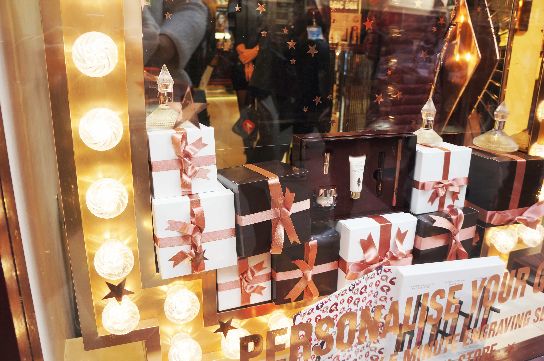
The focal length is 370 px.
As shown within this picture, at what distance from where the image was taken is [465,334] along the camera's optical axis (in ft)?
2.62

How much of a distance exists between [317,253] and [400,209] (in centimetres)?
27

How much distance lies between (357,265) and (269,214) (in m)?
0.25

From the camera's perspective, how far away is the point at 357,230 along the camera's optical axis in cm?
81

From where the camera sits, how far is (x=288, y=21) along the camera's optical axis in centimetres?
86

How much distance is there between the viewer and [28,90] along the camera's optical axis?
0.67 meters

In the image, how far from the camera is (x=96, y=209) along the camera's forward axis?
0.67 m

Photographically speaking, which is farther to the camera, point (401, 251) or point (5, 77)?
point (401, 251)

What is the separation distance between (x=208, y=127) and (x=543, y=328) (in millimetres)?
944

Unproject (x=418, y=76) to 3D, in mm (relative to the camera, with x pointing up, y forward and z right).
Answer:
(282, 1007, 398)

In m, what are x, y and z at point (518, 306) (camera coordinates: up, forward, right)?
(-0.30, 0.88, 0.58)

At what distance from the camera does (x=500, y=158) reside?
96 cm

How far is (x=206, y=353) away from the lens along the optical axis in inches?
32.8

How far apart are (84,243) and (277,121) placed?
1.65ft

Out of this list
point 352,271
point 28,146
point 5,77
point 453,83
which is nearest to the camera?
point 5,77

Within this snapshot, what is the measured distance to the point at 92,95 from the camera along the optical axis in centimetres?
66

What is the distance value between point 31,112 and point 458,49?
103 cm

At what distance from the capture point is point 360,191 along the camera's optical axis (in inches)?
35.0

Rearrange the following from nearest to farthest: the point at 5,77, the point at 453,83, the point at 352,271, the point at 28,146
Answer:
the point at 5,77 → the point at 28,146 → the point at 352,271 → the point at 453,83

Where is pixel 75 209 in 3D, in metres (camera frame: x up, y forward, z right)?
(-0.05, 0.68, -0.36)

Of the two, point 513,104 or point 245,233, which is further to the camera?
point 513,104

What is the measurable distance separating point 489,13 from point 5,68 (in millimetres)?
1128
